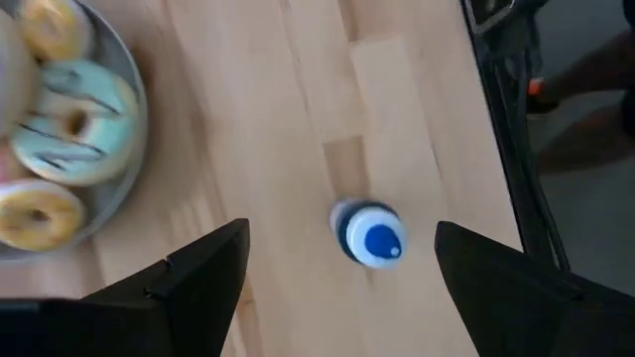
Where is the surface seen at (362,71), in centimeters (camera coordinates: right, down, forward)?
(3.3, -8.5, 24.8)

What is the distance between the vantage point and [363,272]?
9.65 inches

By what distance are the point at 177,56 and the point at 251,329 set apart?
0.215 meters

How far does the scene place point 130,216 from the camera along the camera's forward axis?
0.784 ft

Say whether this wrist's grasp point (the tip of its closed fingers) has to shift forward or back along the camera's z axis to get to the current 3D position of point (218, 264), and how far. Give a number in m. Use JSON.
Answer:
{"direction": "back", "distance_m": 0.031}

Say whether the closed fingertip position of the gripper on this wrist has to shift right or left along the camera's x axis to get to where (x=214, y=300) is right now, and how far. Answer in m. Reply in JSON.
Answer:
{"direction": "left", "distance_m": 0.036}

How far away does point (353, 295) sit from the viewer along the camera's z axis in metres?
0.245

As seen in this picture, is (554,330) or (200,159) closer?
(554,330)

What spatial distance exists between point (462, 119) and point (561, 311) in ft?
0.698

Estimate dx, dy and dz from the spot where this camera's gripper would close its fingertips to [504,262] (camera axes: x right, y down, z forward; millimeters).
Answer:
(34, 1, -32)

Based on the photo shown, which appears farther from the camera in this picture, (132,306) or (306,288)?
(306,288)

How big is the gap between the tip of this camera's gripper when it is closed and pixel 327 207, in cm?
13.5

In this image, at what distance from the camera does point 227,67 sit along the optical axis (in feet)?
0.800

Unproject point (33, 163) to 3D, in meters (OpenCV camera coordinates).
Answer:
(-0.185, -0.012, 0.205)

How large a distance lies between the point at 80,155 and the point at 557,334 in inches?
9.85

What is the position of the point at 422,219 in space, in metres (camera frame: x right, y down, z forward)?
(0.079, 0.030, 0.247)

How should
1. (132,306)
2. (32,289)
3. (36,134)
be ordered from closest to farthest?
(132,306) < (36,134) < (32,289)

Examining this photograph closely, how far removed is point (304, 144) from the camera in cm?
24.5

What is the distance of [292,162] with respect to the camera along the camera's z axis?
0.802ft

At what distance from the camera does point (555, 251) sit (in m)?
0.248

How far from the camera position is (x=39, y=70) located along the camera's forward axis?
7.89 inches

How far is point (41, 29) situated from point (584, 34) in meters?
1.451

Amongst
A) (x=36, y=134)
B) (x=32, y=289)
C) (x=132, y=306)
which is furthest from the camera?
(x=32, y=289)

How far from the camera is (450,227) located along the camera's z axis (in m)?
0.101

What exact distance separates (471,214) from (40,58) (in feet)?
1.063

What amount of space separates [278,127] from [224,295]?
175 millimetres
